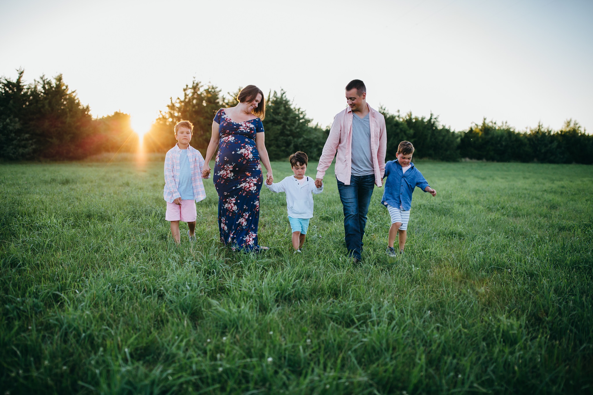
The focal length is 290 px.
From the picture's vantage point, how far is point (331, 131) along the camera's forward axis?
386cm

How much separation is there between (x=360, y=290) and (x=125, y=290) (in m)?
2.21

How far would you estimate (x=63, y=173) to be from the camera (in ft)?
44.1

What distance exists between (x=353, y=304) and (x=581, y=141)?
59329 mm

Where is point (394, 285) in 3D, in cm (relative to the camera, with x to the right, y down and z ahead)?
(101, 90, 293)

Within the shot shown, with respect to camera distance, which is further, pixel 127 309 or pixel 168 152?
pixel 168 152

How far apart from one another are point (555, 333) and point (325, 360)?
1.90 metres

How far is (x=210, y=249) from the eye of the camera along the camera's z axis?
3914 mm

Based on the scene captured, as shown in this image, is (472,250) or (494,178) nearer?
(472,250)

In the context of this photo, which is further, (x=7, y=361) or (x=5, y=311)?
(x=5, y=311)

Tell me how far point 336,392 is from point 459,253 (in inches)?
124

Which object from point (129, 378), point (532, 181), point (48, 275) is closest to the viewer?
point (129, 378)

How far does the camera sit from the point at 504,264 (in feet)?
11.9

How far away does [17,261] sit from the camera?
330 centimetres

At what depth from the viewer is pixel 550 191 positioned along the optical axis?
1102cm

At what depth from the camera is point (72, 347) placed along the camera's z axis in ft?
6.38

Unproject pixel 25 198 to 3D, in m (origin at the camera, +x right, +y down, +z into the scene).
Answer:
(-6.29, 0.02, 6.62)

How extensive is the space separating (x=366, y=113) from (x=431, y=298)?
8.02ft

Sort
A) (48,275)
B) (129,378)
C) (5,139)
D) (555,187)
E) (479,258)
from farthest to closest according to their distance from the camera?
1. (5,139)
2. (555,187)
3. (479,258)
4. (48,275)
5. (129,378)

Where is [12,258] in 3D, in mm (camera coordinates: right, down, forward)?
(-3265, 697, 3281)

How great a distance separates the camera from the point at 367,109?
3.92 metres

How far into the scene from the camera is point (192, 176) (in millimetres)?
4367

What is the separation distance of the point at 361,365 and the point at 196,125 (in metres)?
30.8
